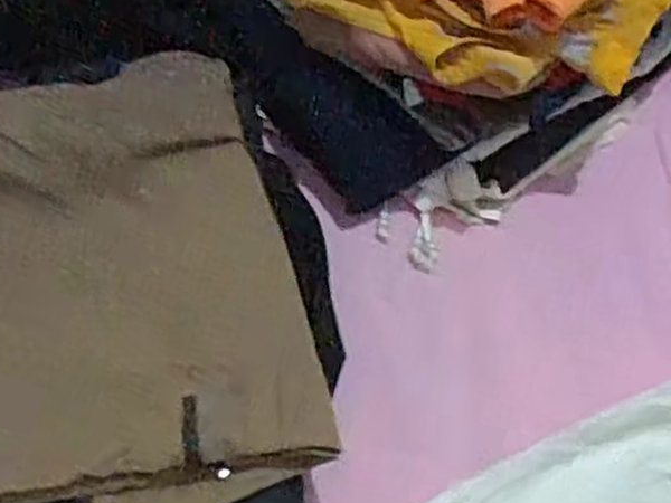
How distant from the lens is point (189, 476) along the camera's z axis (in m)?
0.496

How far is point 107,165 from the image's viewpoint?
1.895 feet

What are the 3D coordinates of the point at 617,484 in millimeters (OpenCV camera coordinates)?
(175, 144, 540)

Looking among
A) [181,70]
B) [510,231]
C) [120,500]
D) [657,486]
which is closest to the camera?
[120,500]

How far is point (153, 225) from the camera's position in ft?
1.886

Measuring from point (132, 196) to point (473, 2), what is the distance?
0.826 feet

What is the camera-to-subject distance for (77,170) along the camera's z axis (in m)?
0.576

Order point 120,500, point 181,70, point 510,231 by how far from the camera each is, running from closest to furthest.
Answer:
point 120,500 < point 181,70 < point 510,231

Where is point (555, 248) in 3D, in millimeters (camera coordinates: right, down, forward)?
(168, -2, 669)

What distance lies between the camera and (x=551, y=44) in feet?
1.878

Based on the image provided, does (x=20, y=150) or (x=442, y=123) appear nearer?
(x=20, y=150)

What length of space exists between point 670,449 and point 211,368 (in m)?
0.291

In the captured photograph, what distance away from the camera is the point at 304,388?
0.521m

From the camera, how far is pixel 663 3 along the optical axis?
0.633m

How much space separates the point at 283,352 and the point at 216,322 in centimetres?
4.5

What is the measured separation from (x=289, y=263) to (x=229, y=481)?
14.2 centimetres

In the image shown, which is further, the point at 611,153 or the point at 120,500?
the point at 611,153

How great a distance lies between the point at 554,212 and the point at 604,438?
0.629 feet

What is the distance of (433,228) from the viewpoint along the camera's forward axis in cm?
65.8

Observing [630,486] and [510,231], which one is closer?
[630,486]

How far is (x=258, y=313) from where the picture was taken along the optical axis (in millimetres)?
545

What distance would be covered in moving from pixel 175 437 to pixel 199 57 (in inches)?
10.18

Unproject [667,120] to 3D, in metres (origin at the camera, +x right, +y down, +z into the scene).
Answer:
(0.275, -0.109, 0.722)
